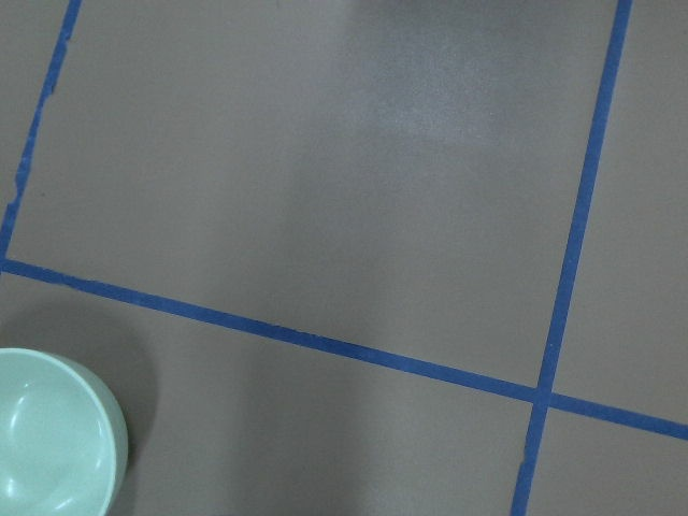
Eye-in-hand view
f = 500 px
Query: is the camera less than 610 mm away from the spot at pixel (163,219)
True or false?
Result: True
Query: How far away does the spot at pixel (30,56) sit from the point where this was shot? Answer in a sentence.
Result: From the viewpoint of this photo, the spot at pixel (30,56) is 380 mm away.
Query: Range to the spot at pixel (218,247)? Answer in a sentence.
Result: The estimated depth of the spot at pixel (218,247) from the camera is 359 mm.
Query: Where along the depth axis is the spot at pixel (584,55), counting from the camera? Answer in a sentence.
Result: The distance between the camera and the spot at pixel (584,55) comes out to 358 mm.
